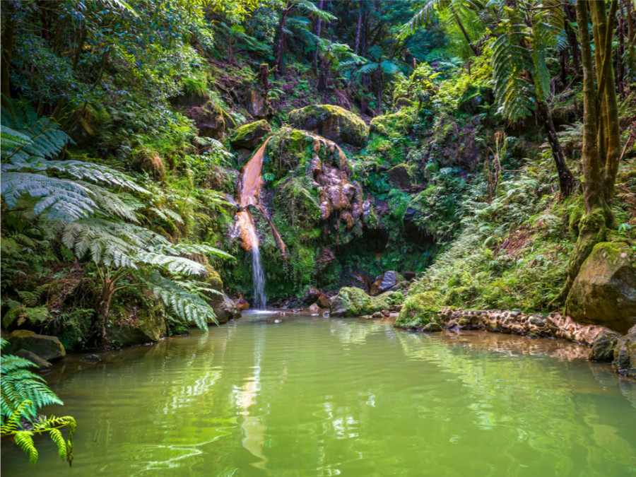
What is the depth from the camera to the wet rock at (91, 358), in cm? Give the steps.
Edge pixels: (82, 358), (102, 360)
Real span across the line of sight ≈ 23.9 cm
Apparent span = √((102 - 82)² + (360 - 358)²) = 20 px
Focal length ≈ 360 px
Depth = focal length · real span / apparent span = 360 · 23.9 / 20 = 430.2 cm
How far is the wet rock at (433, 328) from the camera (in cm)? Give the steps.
Edge pixels: (422, 328), (442, 328)
Real span across the line of sight ≈ 38.1 cm
Apparent span = 442 - 422 = 20 px
Depth = focal length · real span / apparent span = 360 · 38.1 / 20 = 685.8 cm
